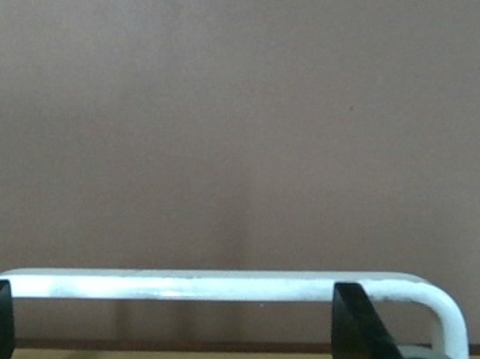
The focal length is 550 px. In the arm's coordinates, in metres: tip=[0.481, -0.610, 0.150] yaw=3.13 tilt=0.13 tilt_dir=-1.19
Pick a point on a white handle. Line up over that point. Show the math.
White handle: at (216, 288)
Where the gripper would land: (175, 303)
Gap right in the picture ≈ 0.013 m
Gap up in the picture ≈ 0.005 m
Picture right, in the arm's axes = (cos(yaw), sin(yaw)) = (cos(3.13), sin(3.13)) = (-1.000, 0.012)
Picture up, in the arm's axes = (-sin(yaw), cos(yaw)) = (-0.012, -1.000)
Move = gap right × picture right + gap up × picture up = 0.013 × (-1.000, 0.012) + 0.005 × (-0.012, -1.000) = (-0.013, -0.005) m
Target = tip + move = (0.481, -0.610) + (-0.013, -0.005) = (0.468, -0.615) m
Length of the move = √((-0.013)² + (-0.005)²) = 0.014 m
Lined up already (within 0.02 m)? 0.014 < 0.02, so yes
